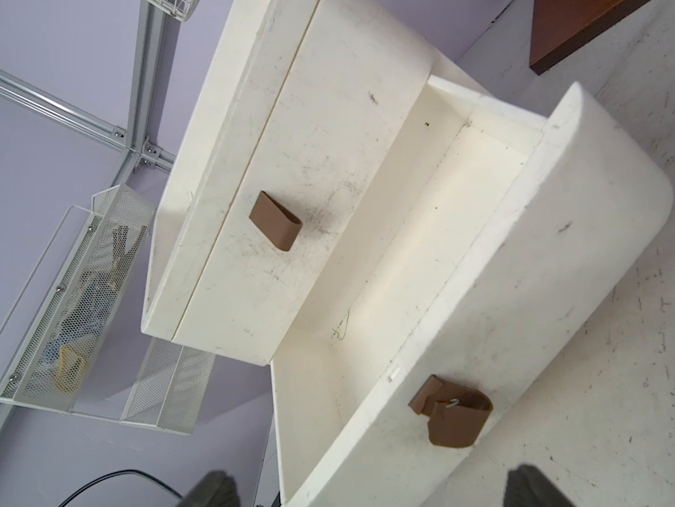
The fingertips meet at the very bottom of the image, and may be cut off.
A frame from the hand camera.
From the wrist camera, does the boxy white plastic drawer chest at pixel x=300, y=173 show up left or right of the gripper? Left
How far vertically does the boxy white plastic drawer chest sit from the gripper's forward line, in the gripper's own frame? Up 1.2 inches
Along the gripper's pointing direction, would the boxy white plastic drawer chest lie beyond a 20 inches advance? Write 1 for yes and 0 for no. 0
